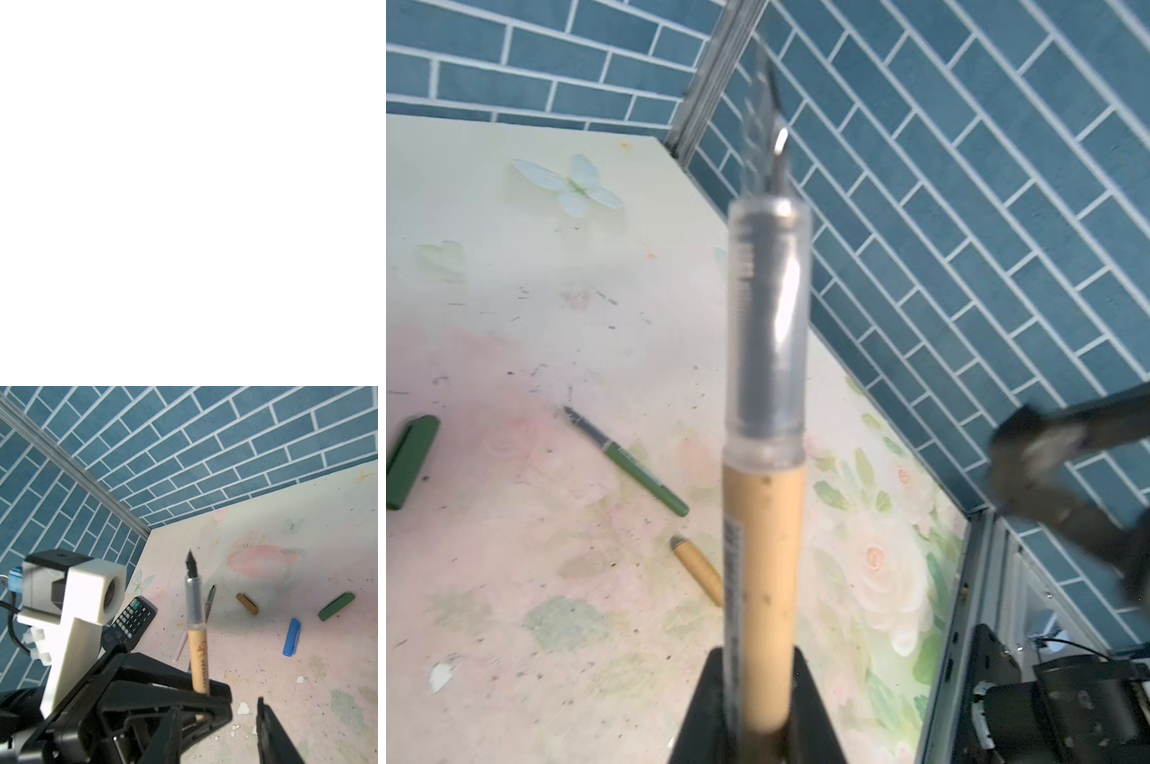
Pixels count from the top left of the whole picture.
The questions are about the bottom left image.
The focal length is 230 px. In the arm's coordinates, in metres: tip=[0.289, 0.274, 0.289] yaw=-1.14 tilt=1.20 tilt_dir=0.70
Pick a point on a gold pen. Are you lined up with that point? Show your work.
Gold pen: at (198, 655)
Spot straight below the gripper: (341, 753)
Offset right in the image ≈ -0.020 m
Offset up in the image ≈ 0.035 m
Image right, in the arm's axes = (cos(yaw), sin(yaw)) = (cos(-1.14), sin(-1.14)) = (0.418, -0.909)
Image up, in the arm's axes = (-sin(yaw), cos(yaw)) = (0.909, 0.418)
Move = offset right · image right + offset up · image up = -0.020 · (0.418, -0.909) + 0.035 · (0.909, 0.418) = (0.023, 0.033) m
Target = tip + move = (0.289, 0.274) + (0.023, 0.033) = (0.312, 0.307) m
Length of the move = √(0.023² + 0.033²) = 0.040 m
Lined up (within 0.02 m)? 0.040 ≥ 0.02, so no
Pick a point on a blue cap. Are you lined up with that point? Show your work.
Blue cap: at (292, 636)
Spot straight below the gripper: (341, 753)
Offset right in the image ≈ -0.025 m
Offset up in the image ≈ 0.144 m
Image right, in the arm's axes = (cos(yaw), sin(yaw)) = (cos(-1.14), sin(-1.14)) = (0.418, -0.909)
Image up, in the arm's axes = (-sin(yaw), cos(yaw)) = (0.909, 0.418)
Move = offset right · image right + offset up · image up = -0.025 · (0.418, -0.909) + 0.144 · (0.909, 0.418) = (0.120, 0.083) m
Target = tip + move = (0.289, 0.274) + (0.120, 0.083) = (0.409, 0.357) m
Length of the move = √(0.120² + 0.083²) = 0.146 m
Lined up (within 0.02 m)? 0.146 ≥ 0.02, so no
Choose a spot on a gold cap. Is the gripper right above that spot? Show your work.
Gold cap: at (247, 604)
Spot straight below the gripper: (341, 753)
Offset right in the image ≈ -0.094 m
Offset up in the image ≈ 0.224 m
Image right, in the arm's axes = (cos(yaw), sin(yaw)) = (cos(-1.14), sin(-1.14)) = (0.418, -0.909)
Image up, in the arm's axes = (-sin(yaw), cos(yaw)) = (0.909, 0.418)
Move = offset right · image right + offset up · image up = -0.094 · (0.418, -0.909) + 0.224 · (0.909, 0.418) = (0.164, 0.179) m
Target = tip + move = (0.289, 0.274) + (0.164, 0.179) = (0.453, 0.453) m
Length of the move = √(0.164² + 0.179²) = 0.243 m
Lined up (within 0.02 m)? 0.243 ≥ 0.02, so no
